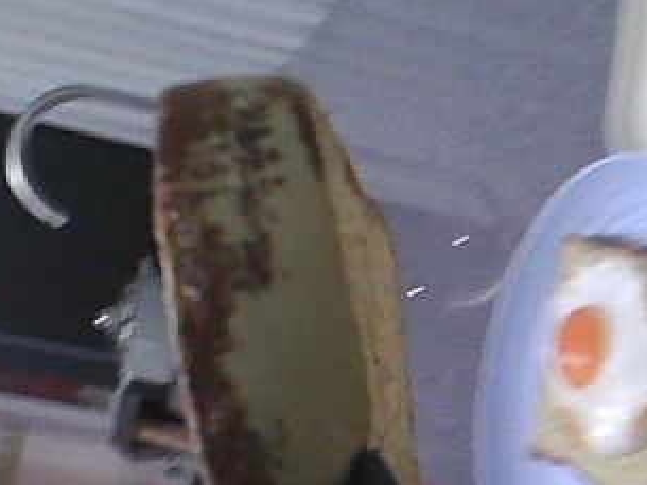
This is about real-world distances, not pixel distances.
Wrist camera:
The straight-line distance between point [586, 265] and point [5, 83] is 72.1 in.
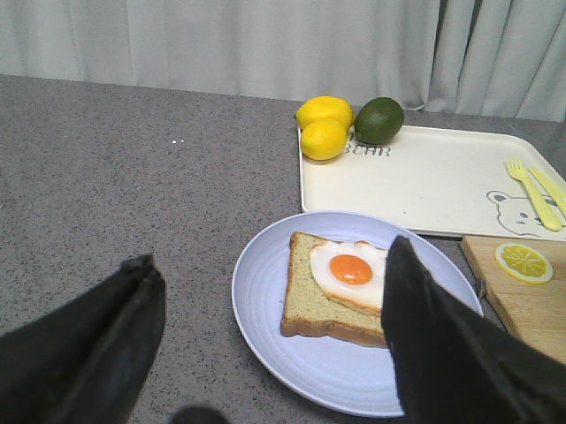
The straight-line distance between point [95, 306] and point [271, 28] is 26.9 in.
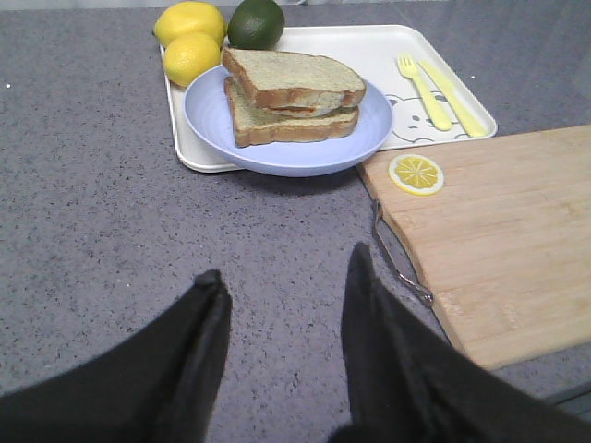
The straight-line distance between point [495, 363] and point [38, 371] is 12.8 in.
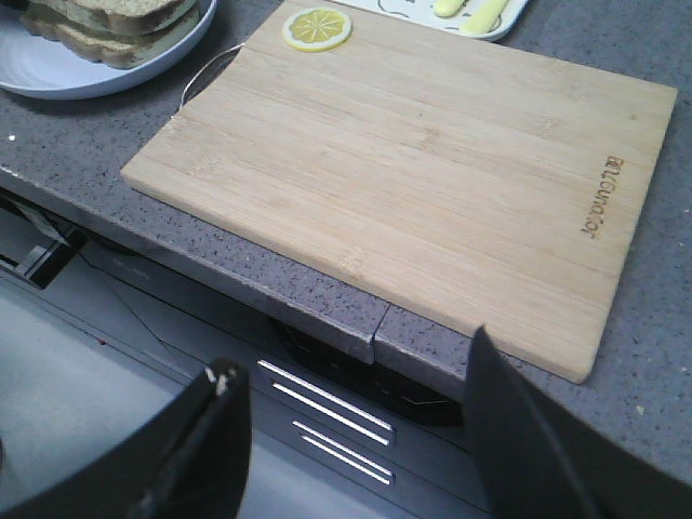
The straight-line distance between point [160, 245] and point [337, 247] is 5.0 in.
